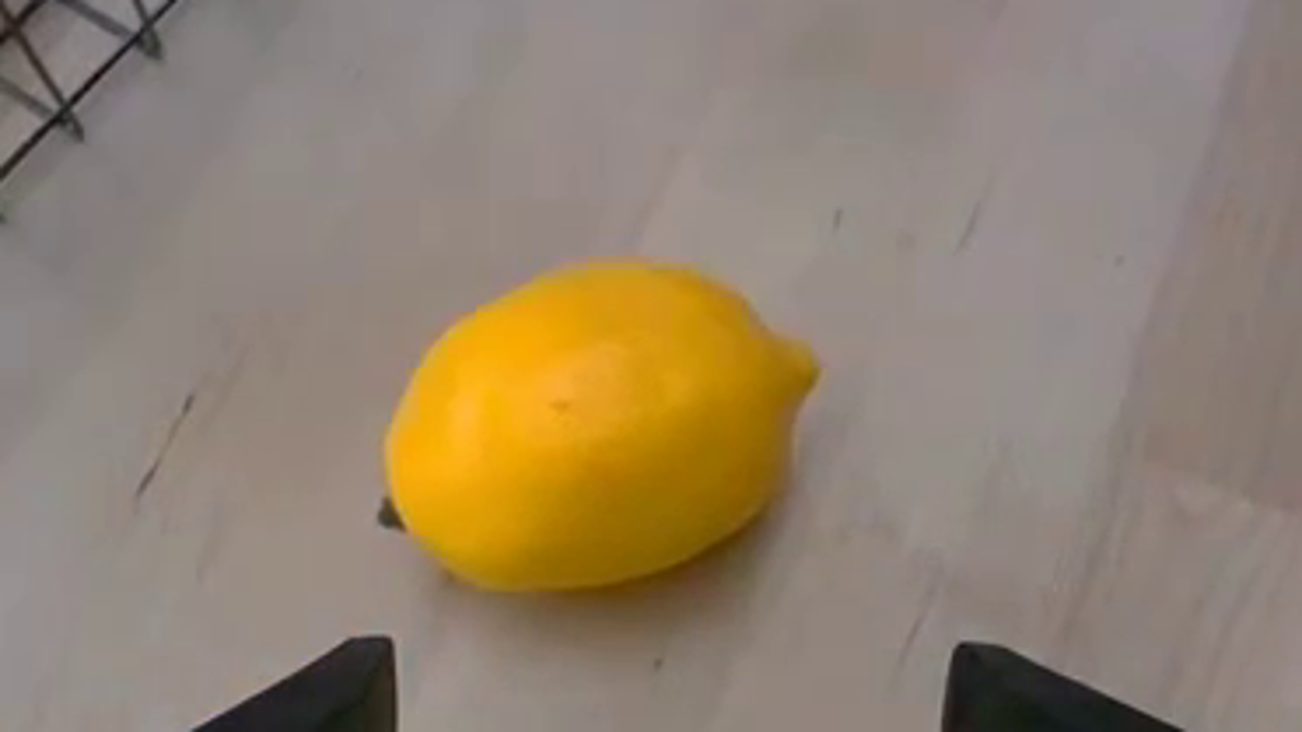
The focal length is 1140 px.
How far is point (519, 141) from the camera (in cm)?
23.2
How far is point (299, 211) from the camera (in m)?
0.23
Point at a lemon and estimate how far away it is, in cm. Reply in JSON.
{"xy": [596, 408], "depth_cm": 17.0}
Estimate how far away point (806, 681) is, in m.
0.19
